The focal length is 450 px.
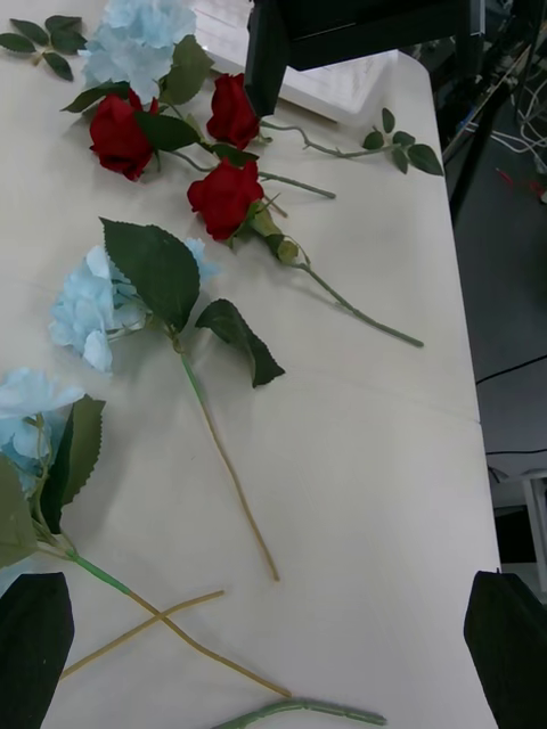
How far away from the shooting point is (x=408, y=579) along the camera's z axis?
0.371 m

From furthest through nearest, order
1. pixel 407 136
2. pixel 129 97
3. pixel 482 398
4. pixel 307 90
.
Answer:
1. pixel 482 398
2. pixel 407 136
3. pixel 307 90
4. pixel 129 97

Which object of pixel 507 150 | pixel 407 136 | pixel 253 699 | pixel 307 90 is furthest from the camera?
pixel 507 150

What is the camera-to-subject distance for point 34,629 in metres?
0.087

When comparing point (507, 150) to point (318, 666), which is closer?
point (318, 666)

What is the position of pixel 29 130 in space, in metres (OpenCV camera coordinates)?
(-0.264, -0.256, 0.482)

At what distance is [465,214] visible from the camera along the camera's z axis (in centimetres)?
218.9

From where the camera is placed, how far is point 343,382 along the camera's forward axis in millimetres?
450

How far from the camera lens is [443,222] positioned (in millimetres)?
663

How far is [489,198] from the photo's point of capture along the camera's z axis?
2.351 m

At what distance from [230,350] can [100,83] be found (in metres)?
0.344

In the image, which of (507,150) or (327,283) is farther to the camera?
(507,150)

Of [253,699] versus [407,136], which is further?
[407,136]

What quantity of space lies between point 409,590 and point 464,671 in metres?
0.070

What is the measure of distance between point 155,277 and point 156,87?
0.913ft

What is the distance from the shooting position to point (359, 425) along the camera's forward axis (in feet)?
1.415

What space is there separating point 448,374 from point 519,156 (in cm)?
292.2

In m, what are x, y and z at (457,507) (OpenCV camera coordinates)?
(0.177, 0.136, 0.422)

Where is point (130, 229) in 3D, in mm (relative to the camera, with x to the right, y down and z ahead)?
(-111, -107, 351)

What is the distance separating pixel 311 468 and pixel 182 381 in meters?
0.137

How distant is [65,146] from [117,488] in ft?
1.260

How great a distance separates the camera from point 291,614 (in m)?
0.328

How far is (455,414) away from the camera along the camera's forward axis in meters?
0.479
